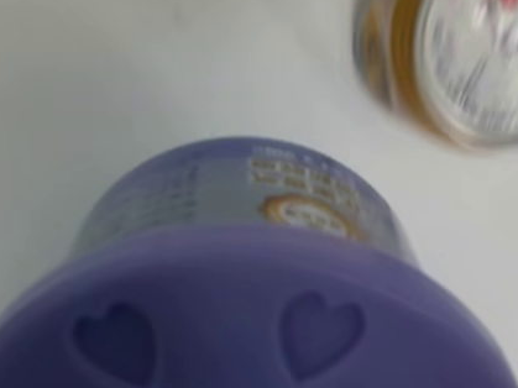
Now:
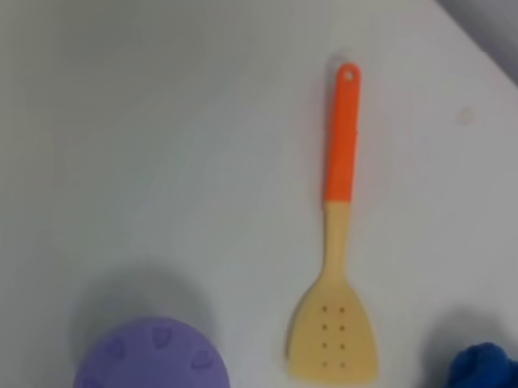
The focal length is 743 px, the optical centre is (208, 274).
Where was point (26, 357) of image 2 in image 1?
out of view
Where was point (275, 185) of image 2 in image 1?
out of view
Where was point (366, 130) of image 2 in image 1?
out of view
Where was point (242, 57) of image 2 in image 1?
out of view
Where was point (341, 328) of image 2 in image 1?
out of view
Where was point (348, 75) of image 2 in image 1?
out of view
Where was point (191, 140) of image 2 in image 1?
out of view
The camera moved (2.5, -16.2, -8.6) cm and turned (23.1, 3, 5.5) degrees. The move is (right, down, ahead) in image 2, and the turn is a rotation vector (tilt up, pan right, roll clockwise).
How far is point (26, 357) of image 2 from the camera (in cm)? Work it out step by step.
Match in image 1: out of view, so can't triangulate
Depth by eye ≈ 40.9 cm
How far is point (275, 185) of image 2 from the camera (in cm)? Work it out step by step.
Match in image 1: out of view, so can't triangulate
Depth by eye ≈ 42.5 cm
